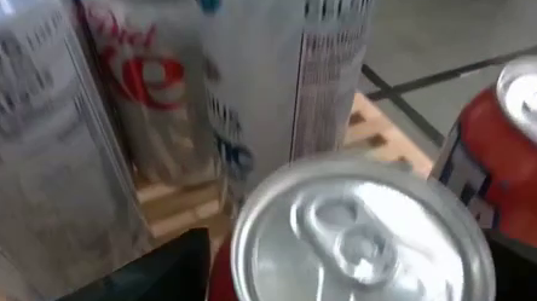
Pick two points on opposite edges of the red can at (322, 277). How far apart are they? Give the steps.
True size ~ 5.7 cm
Endpoints: (212, 277), (495, 277)
Apparent size = 495 - 212 = 283 px
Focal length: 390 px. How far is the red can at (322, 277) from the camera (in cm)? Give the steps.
Depth = focal length * true size / apparent size = 390 * 5.7 / 283 = 7.9 cm
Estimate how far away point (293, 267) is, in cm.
7.5
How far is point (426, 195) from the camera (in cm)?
8.7
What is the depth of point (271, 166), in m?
0.146
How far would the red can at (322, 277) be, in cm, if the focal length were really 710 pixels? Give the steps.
Depth = focal length * true size / apparent size = 710 * 5.7 / 283 = 14.3 cm
